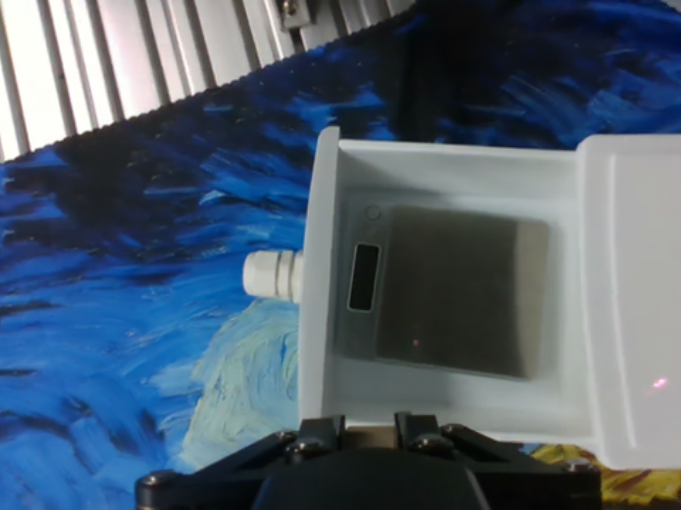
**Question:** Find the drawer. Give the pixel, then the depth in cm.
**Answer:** [322, 284], 33 centimetres

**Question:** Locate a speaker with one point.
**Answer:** Can't see any speaker

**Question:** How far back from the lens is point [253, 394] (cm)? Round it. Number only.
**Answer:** 50

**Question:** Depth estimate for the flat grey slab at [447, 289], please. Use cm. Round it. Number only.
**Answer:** 40

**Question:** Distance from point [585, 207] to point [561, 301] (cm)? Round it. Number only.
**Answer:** 9

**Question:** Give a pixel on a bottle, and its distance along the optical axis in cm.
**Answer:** Bottle not visible

